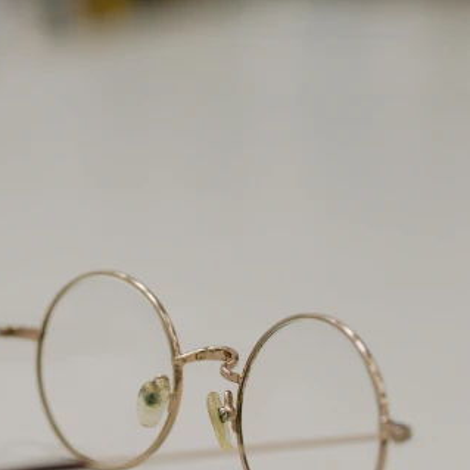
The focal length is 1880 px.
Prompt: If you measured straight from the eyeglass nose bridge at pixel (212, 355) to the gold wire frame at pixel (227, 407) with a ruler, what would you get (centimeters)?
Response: 1.3 cm

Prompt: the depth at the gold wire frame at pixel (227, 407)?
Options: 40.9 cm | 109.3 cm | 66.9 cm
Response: 40.9 cm

